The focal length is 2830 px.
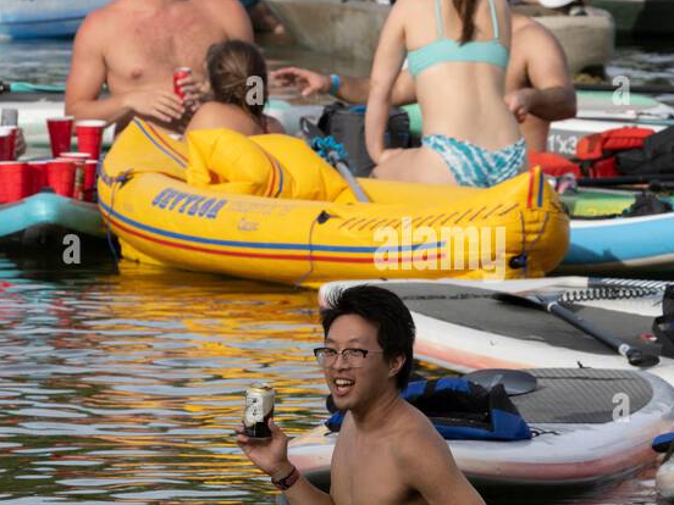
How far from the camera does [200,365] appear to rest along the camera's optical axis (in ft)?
35.4

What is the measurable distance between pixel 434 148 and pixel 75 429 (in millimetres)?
2874

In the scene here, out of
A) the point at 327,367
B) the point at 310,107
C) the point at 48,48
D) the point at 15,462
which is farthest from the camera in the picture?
the point at 48,48

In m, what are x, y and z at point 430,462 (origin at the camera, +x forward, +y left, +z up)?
(7.00, -0.23, -0.52)

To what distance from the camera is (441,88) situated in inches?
475

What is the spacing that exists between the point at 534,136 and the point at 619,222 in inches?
69.8

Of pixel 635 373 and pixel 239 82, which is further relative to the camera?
pixel 239 82

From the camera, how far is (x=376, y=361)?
6.97 meters

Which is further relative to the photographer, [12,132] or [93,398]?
[12,132]

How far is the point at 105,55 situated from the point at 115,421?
10.8 ft

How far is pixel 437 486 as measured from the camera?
699 cm

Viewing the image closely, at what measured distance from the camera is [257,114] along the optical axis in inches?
483

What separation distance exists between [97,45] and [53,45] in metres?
5.97

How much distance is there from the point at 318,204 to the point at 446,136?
70 centimetres

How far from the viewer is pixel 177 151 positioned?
1238 cm

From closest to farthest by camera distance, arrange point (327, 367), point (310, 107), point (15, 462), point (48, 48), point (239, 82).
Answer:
1. point (327, 367)
2. point (15, 462)
3. point (239, 82)
4. point (310, 107)
5. point (48, 48)

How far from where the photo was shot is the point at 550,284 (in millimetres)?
11164

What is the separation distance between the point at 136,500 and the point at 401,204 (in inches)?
128

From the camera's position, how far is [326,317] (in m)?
7.13

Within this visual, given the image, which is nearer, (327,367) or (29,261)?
(327,367)

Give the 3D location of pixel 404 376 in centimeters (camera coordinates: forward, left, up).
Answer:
(709, -17, -31)

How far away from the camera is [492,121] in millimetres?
12130

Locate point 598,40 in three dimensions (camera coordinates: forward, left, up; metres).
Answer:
(17.04, -1.58, 1.28)
